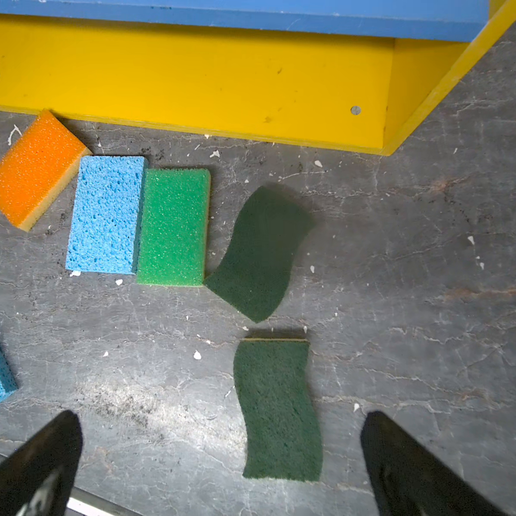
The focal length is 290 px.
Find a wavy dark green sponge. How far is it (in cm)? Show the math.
Position in the image: (268, 364)
Edges: (242, 413), (312, 407)
Size in the image = √((312 − 242)² + (413 − 407)²) = 70 px
True size ≈ 6.2 cm
Depth = focal length × true size ÷ size in the image = 290 × 6.2 ÷ 70 = 25.7 cm
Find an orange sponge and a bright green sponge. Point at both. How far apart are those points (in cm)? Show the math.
Orange sponge: pixel (36, 169), depth ≈ 32.4 cm
Bright green sponge: pixel (176, 188), depth ≈ 29.9 cm
Offset across the image ≈ 16.3 cm
Depth offset = 32.4 − 29.9 = 2.5 cm
Total distance = √(offset across the image² + depth offset²) = √(16.3² + 2.5²) = 16.5 cm
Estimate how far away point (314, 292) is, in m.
0.290
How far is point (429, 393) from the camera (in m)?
0.266
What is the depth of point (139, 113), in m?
0.328
